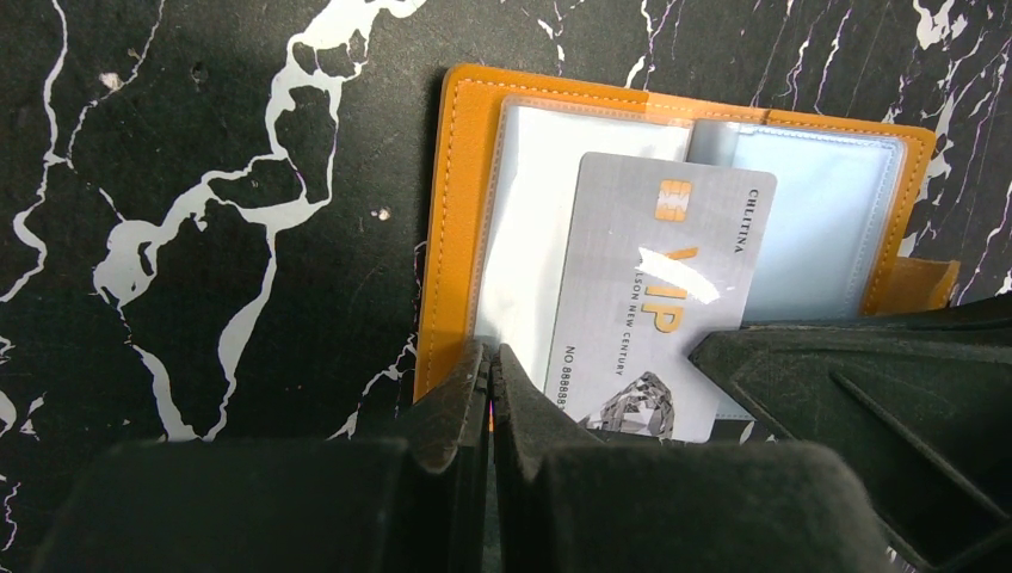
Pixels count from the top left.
(1) How much is the width of the VIP credit card?
Solution: 56 millimeters
(2) Roughly how long would you say the VIP credit card is?
Solution: 85 millimeters
(3) The VIP credit card or the orange leather at (479, 86): which one is nearer the camera?
Solution: the orange leather
